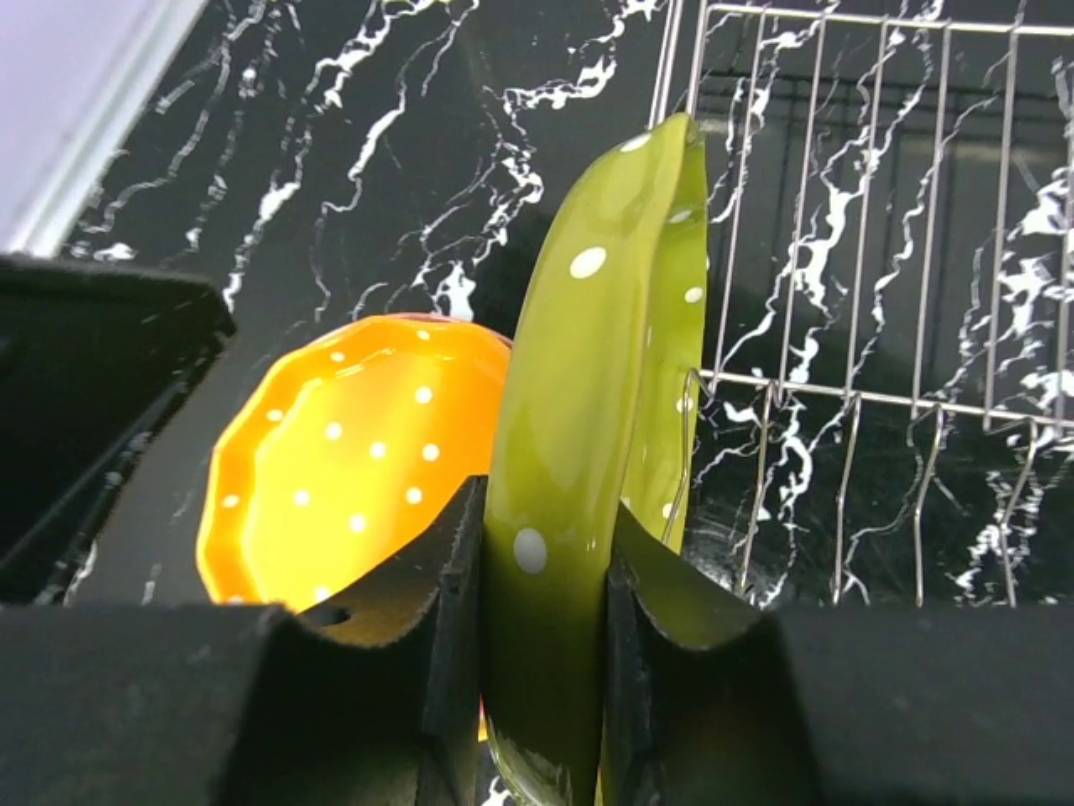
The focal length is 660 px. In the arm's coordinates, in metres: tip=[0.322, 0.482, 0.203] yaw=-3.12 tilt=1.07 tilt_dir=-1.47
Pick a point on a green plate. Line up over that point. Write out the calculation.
Green plate: pixel (606, 351)
Spot straight below the gripper: (535, 495)
Error right in the picture ≈ 0.018 m
Error up in the picture ≈ 0.020 m
Picture right, in the arm's axes = (cos(yaw), sin(yaw)) = (cos(-3.12), sin(-3.12)) = (-1.000, -0.022)
Picture up, in the arm's axes = (-sin(yaw), cos(yaw)) = (0.022, -1.000)
Move = error right * picture right + error up * picture up = 0.018 * (-1.000, -0.022) + 0.020 * (0.022, -1.000) = (-0.018, -0.020) m
Goal = tip + move = (0.322, 0.482) + (-0.018, -0.020) = (0.304, 0.462) m
Length of the move = sqrt((-0.018)^2 + (-0.020)^2) = 0.027 m
Lined up already (within 0.02 m)? 0.027 >= 0.02, so no
